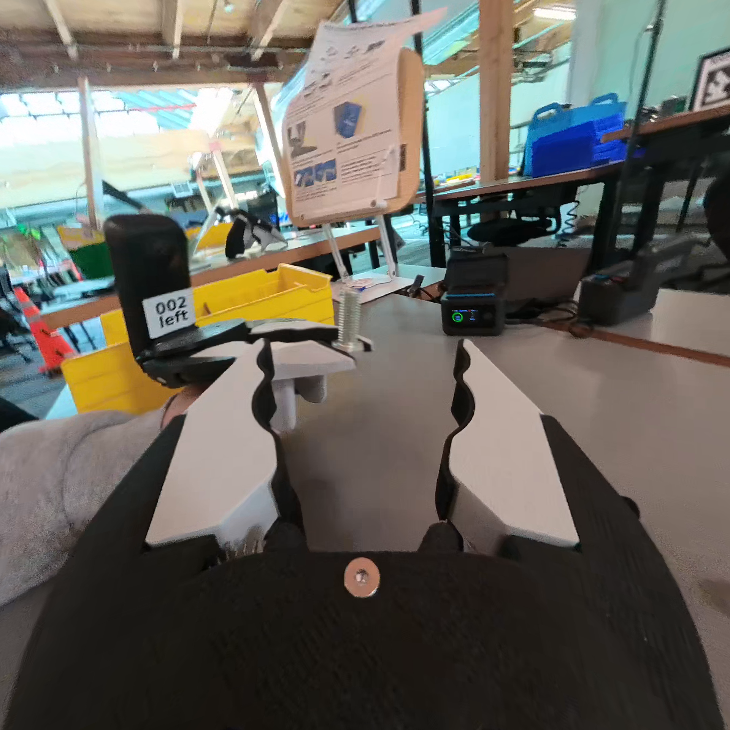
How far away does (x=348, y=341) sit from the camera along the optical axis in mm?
167

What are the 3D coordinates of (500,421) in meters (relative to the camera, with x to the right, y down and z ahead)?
(0.038, 0.016, 0.086)

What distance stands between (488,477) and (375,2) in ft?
16.96

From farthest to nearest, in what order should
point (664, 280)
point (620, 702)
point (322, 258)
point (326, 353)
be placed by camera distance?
point (322, 258) > point (664, 280) > point (326, 353) > point (620, 702)

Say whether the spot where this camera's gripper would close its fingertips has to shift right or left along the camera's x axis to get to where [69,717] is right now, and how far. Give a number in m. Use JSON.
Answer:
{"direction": "left", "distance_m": 0.037}

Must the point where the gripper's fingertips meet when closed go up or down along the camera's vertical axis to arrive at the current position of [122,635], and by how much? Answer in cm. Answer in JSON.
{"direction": "down", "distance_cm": 5.5}

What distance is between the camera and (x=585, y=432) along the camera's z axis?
0.23 metres

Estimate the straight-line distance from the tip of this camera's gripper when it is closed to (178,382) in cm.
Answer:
11.4

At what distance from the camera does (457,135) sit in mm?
4019

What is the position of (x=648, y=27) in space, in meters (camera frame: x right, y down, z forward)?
(2.249, -2.682, 2.434)

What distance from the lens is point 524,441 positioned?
0.262ft

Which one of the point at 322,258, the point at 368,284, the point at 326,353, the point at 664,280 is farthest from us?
the point at 322,258

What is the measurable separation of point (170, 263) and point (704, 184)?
4400mm

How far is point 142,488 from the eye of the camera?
69mm

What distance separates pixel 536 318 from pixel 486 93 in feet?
9.36

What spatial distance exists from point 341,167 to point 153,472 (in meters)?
0.67

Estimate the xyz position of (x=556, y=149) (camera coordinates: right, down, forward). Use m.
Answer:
(0.892, -1.008, 1.430)

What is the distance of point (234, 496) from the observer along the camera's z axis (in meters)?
0.07

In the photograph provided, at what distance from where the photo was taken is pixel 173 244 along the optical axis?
21.2cm

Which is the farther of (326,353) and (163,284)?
(163,284)

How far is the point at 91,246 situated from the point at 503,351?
1.10 metres

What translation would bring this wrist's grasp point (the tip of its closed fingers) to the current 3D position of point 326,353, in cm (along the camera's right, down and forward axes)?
(-2.0, 0.7, 0.9)

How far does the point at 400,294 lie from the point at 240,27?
686.1 centimetres

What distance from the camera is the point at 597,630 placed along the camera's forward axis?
0.05 metres

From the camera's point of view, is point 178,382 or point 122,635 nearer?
point 122,635

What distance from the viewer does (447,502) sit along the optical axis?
2.93 inches

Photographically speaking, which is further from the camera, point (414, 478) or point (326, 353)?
point (414, 478)
